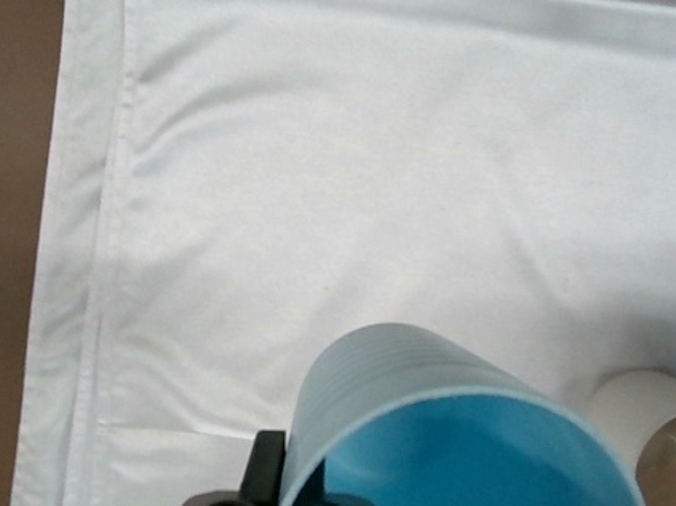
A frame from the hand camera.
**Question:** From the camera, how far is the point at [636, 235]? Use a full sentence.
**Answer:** The camera sees the point at [636, 235] at a depth of 0.449 m.

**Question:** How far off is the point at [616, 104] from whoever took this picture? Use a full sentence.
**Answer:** From the lens, the point at [616, 104] is about 0.439 m away.

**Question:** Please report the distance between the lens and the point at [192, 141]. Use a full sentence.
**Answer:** The distance from the camera to the point at [192, 141] is 0.440 m.

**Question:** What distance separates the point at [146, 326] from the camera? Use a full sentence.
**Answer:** Looking through the camera, the point at [146, 326] is about 0.453 m away.

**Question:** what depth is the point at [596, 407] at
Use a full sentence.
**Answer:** The distance from the camera to the point at [596, 407] is 0.448 m.

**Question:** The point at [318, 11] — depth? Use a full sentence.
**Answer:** As far as I can tell, the point at [318, 11] is 0.430 m from the camera.

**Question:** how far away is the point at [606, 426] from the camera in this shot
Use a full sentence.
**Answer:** As far as I can tell, the point at [606, 426] is 0.425 m from the camera.

